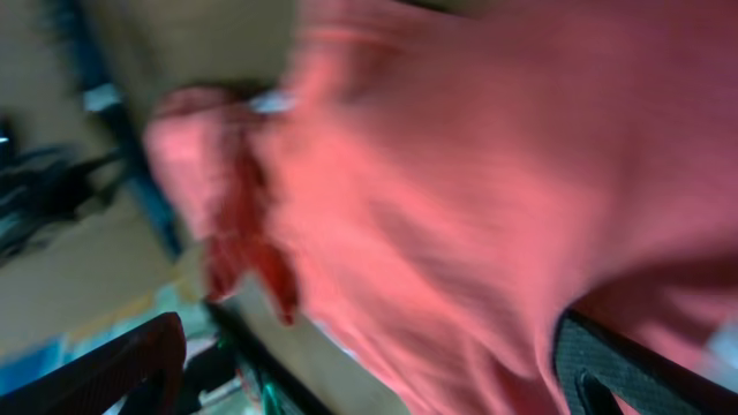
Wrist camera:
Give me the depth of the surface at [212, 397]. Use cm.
53.3
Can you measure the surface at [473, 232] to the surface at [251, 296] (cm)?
41.7
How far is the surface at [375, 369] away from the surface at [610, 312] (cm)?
17.7
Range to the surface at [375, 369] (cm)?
24.1
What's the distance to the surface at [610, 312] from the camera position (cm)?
9.2
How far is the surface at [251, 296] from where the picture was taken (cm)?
46.7
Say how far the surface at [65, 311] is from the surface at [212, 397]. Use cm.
88.2
